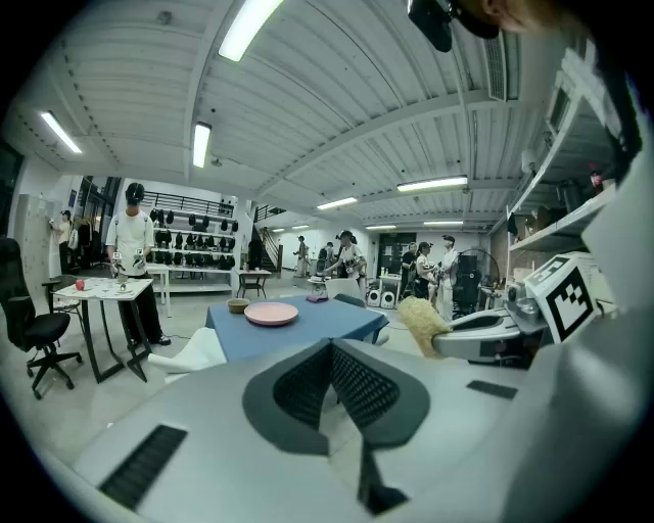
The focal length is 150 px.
Is pixel (299, 165) more in the foreground than pixel (426, 183)? Answer yes or no.

no

Tell me how far into the scene pixel (265, 148) sits, measured from the camera. Answer in feet. Digits only.

7.1

Estimate how far from the lens pixel (320, 182) is. Answer in feet. Digits only.

10.9

What depth does the camera see pixel (216, 258) at? Answer in feet. Digits only.

10.3

I want to know how far pixel (408, 322) is from the camera. Answer in feet. Digits only.

0.6

the camera and pixel (219, 298) more than 21 ft apart? Answer yes or no.

no

Could you tell me how far apart pixel (265, 148) and pixel (408, 322) really are? Answer in feet. Digits only.

9.9

